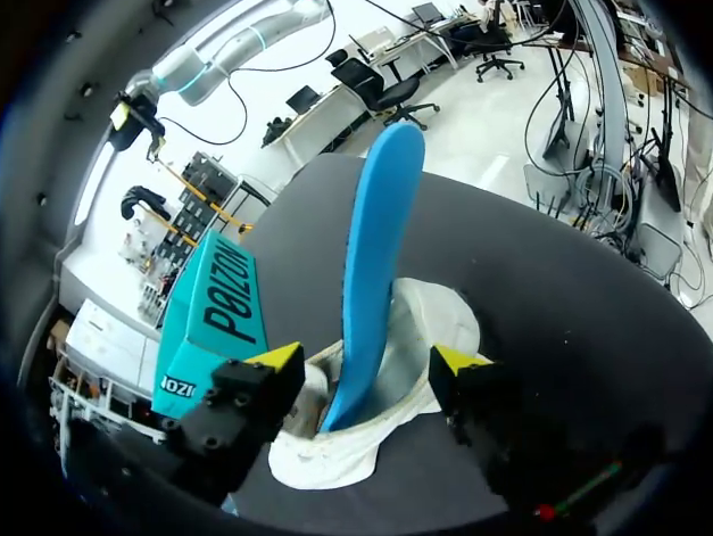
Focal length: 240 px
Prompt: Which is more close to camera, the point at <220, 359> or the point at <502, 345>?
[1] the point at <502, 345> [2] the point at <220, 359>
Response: 1

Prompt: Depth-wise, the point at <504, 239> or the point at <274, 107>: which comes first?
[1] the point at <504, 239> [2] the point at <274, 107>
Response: 1

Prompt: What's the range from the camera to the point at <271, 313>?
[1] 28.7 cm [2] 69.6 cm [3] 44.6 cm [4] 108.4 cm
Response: 3

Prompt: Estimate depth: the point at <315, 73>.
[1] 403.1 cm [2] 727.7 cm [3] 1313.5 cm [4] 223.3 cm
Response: 4

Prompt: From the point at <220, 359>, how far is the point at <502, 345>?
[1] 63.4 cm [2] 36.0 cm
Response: 2

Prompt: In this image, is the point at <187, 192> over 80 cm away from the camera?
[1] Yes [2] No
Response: 1

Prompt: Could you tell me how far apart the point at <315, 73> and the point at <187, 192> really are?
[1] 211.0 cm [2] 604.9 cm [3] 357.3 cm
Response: 1

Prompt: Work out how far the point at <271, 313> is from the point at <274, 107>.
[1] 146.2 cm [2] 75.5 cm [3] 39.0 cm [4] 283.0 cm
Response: 4

